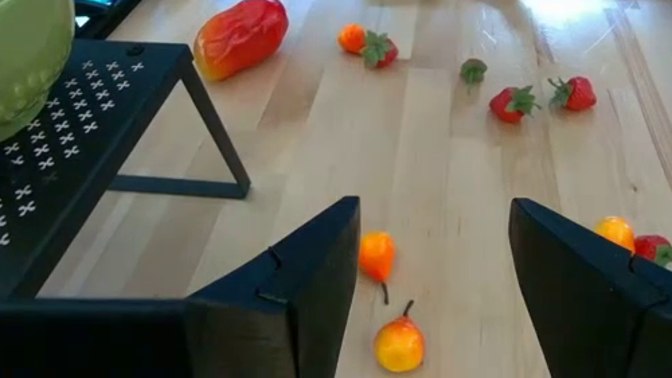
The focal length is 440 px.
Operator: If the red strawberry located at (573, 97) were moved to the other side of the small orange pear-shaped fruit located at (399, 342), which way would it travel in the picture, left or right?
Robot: left
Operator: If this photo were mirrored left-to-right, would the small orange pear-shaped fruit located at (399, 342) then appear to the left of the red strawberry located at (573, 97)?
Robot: no
